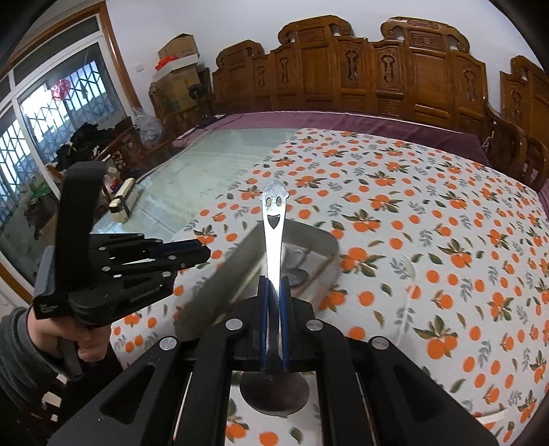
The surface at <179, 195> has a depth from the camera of 558 millimetres.
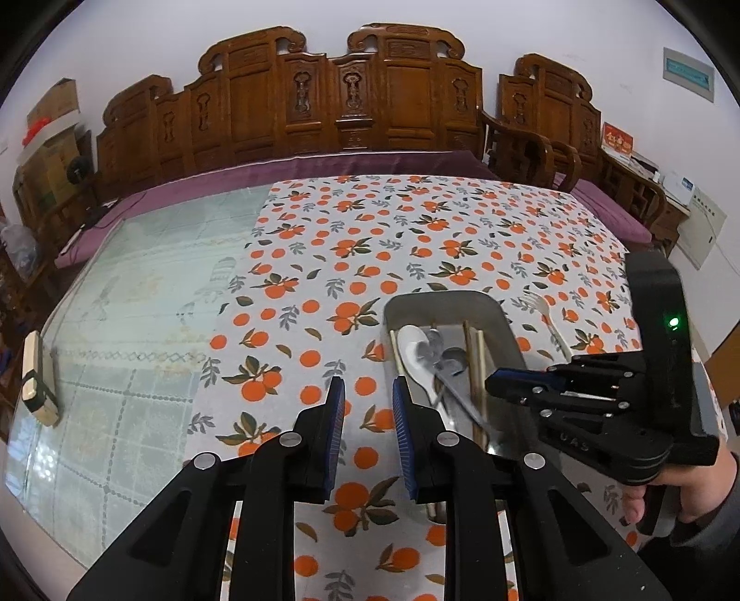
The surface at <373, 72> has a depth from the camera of 908 millimetres.
